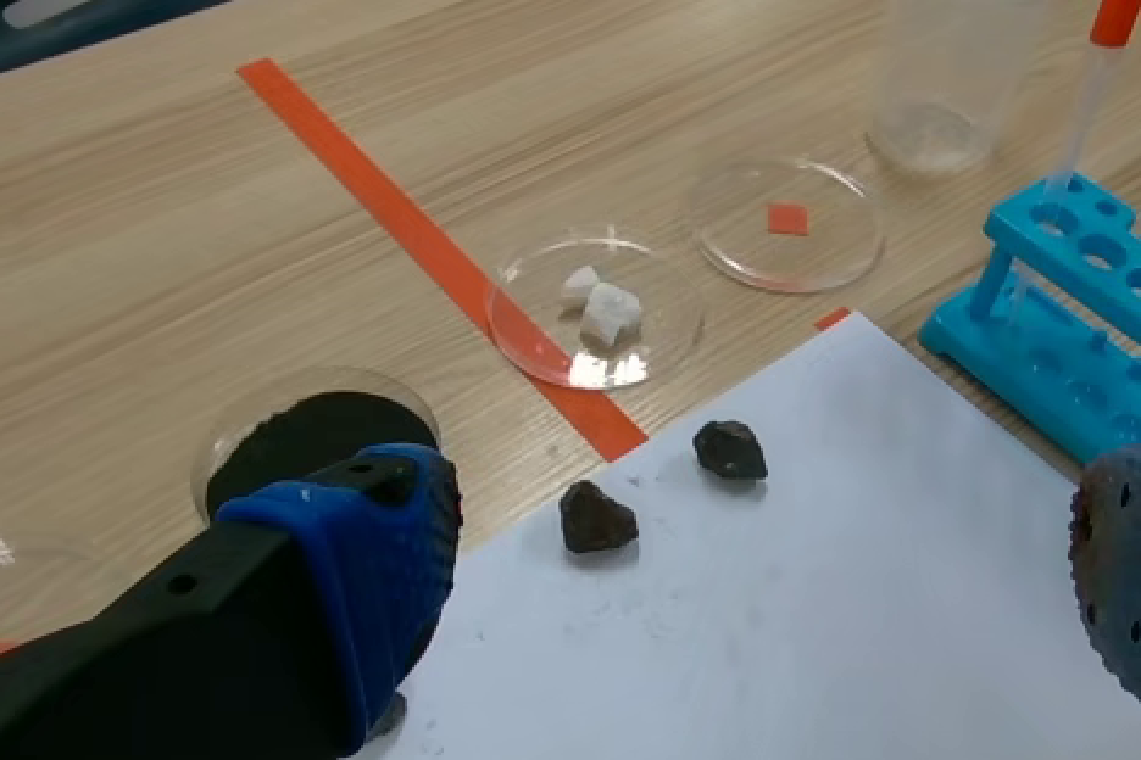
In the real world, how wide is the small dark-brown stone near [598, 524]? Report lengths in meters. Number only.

0.024

